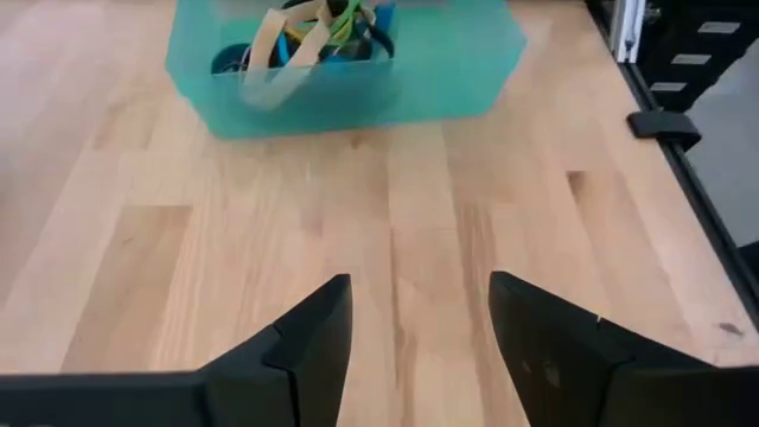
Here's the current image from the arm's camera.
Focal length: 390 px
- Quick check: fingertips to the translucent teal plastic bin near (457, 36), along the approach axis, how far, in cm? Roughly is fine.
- 33 cm
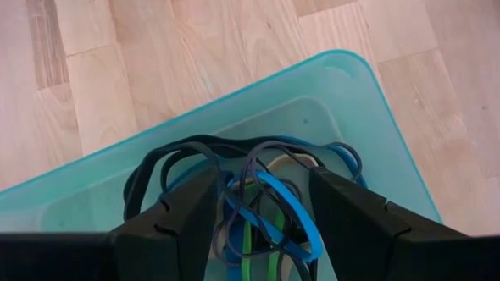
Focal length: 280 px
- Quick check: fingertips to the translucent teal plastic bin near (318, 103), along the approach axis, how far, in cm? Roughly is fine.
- 10 cm
